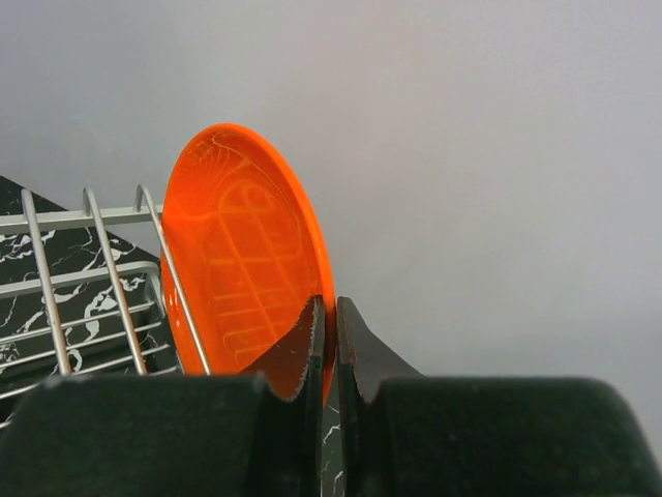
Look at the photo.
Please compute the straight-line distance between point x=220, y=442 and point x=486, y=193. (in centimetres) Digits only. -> 30.9
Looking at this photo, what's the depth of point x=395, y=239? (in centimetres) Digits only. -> 36.4
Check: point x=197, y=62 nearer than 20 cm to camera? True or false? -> False
